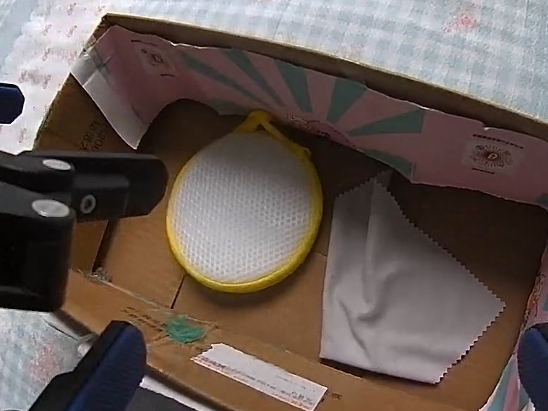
Q: Can you confirm whether the white cloth at pixel (405, 309) is wider than 6 inches?
Options: No | Yes
A: No
Q: Which way should someone move the white cloth at pixel (405, 309) so it appears centred left-to-right in the photo, with the camera unchanged?
Options: right | left
A: left
